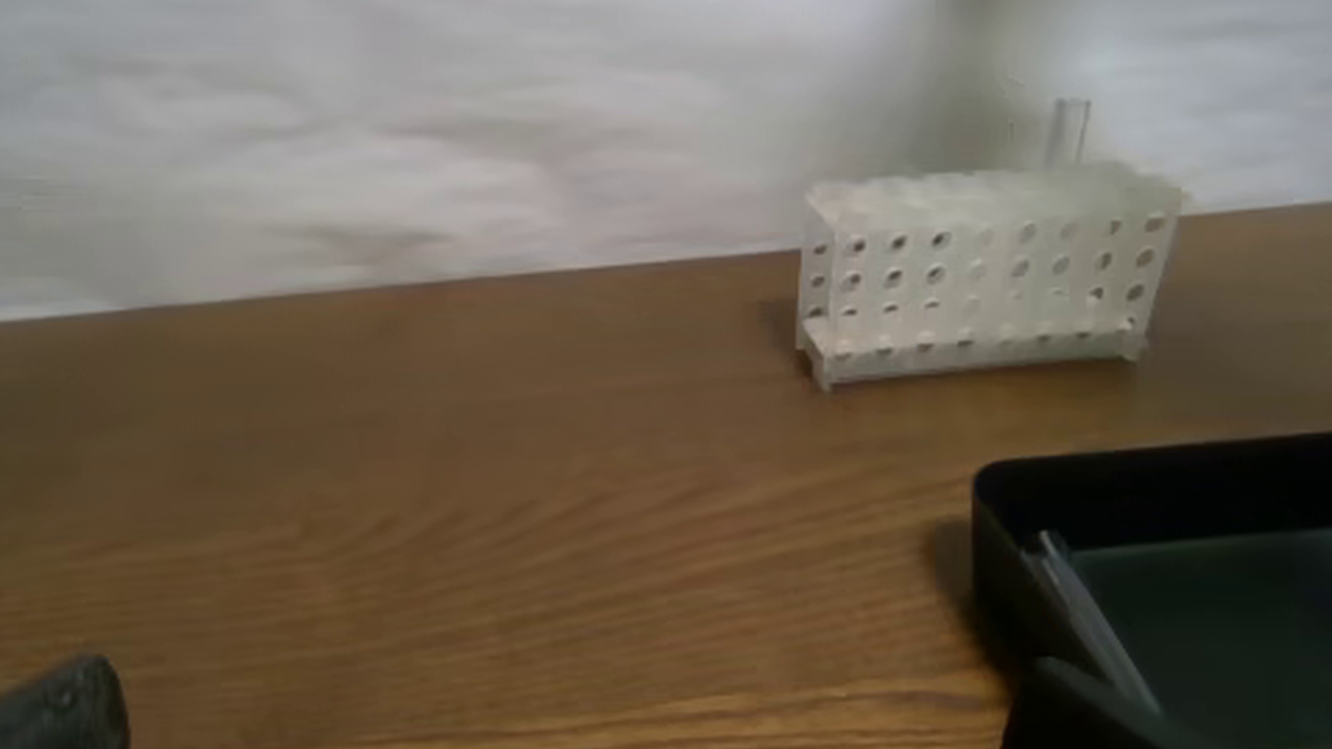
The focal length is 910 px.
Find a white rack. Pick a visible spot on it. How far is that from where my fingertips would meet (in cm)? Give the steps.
Where the fingertips would meet: at (560, 714), depth ≈ 9.6 cm
White rack: at (989, 266), depth ≈ 45.8 cm
Ahead = object depth - fingertip depth = 45.8 - 9.6 = 36.2 cm
Right of the fingertips ≈ 21.9 cm
Down from the fingertips ≈ -9.3 cm
Distance = sqrt(ahead^2 + right^2 + down^2) = sqrt(36.2^2 + 21.9^2 + (-9.3)^2) = 43.3 cm
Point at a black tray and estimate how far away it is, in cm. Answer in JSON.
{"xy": [1263, 560], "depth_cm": 34.7}
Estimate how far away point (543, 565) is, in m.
0.374
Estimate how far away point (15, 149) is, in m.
0.572
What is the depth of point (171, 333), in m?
0.591
